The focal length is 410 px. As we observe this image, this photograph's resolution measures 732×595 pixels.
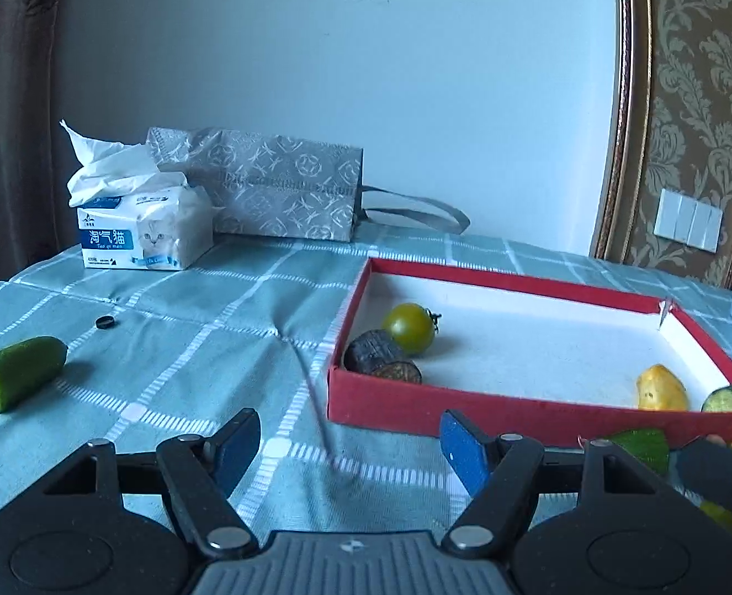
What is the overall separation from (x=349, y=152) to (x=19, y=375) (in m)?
0.406

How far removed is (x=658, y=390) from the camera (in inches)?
8.74

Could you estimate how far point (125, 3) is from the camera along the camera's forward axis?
65.3 centimetres

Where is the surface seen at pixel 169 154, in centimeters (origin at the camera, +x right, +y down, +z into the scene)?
(-24.9, -18.5, 46.4)

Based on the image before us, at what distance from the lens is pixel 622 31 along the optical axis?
19.83 inches

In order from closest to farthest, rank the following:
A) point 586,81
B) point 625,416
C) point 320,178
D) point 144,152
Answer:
point 625,416 → point 144,152 → point 320,178 → point 586,81

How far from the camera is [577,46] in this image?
59.3 cm

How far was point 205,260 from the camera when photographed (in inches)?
16.84

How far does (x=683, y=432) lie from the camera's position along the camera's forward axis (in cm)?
18.7

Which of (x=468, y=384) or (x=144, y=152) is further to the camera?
(x=144, y=152)

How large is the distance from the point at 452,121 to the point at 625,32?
1.257 feet

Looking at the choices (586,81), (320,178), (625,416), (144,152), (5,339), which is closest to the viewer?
(625,416)

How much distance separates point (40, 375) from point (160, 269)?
0.210m

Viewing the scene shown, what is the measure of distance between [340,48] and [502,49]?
0.299m

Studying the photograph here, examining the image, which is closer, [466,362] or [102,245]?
[466,362]

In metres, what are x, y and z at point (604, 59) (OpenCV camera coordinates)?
(0.434, -0.436, 0.565)

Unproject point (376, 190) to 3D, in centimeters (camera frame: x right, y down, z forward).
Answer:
(1.6, -15.4, 58.1)

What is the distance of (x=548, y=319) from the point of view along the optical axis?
1.161 feet

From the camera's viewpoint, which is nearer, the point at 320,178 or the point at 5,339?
the point at 5,339

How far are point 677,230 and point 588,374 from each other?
0.585 m

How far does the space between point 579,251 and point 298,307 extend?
596 millimetres

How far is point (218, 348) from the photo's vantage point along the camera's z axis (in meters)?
0.267

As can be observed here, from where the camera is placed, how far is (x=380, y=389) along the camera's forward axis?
0.653 feet
